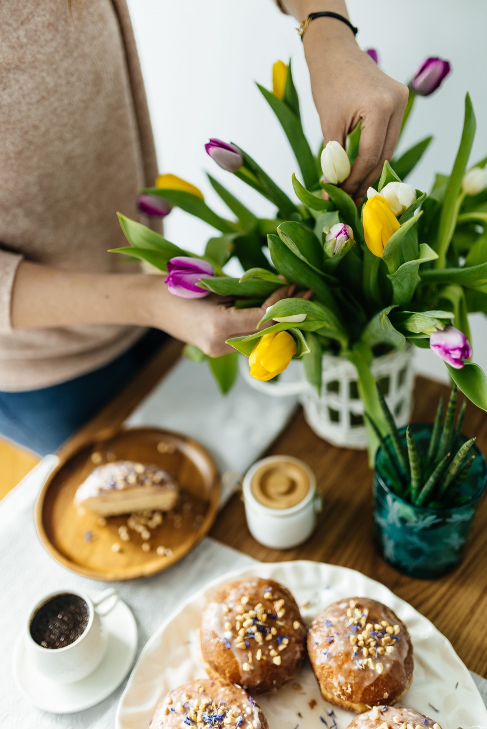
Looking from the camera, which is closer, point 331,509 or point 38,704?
point 38,704

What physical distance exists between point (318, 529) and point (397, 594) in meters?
0.13

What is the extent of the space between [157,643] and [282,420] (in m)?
0.41

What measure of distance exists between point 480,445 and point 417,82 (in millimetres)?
519

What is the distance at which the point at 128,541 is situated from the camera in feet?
2.71

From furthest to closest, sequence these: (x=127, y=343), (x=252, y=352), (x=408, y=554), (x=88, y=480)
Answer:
(x=127, y=343), (x=88, y=480), (x=408, y=554), (x=252, y=352)

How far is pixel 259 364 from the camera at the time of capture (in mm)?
564

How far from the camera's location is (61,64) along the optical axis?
781mm

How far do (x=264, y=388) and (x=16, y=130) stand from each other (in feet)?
1.67

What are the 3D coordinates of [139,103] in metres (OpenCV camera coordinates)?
(-0.16, -0.40, 0.92)

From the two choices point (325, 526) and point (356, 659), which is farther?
point (325, 526)

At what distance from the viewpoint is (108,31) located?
0.83m

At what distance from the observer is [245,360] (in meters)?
1.04

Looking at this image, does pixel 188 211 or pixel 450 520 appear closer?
pixel 450 520

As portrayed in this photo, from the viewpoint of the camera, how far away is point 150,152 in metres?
0.97

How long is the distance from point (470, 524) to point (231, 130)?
97cm

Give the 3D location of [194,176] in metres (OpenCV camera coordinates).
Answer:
(-0.12, -0.47, 1.48)

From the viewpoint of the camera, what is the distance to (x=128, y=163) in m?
0.93

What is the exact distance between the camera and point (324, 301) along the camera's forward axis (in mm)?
691

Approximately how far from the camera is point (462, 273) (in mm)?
646

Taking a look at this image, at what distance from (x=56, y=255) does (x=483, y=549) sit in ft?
2.41

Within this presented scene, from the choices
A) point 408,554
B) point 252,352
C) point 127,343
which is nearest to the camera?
point 252,352

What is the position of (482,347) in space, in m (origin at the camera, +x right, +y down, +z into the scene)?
(0.48, -0.03, 1.21)
